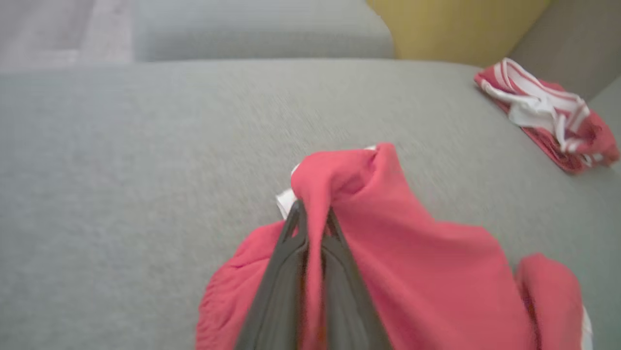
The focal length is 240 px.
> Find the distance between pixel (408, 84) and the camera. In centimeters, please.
It's about 31.6cm away.
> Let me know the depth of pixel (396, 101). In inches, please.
It's 11.0in away.
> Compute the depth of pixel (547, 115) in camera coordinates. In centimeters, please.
29.4cm or so.
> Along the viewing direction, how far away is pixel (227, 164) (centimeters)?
Somewhere near 17.7cm.
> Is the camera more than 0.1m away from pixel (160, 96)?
yes
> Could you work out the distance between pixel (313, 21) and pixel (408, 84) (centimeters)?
Best guess: 28.3cm.
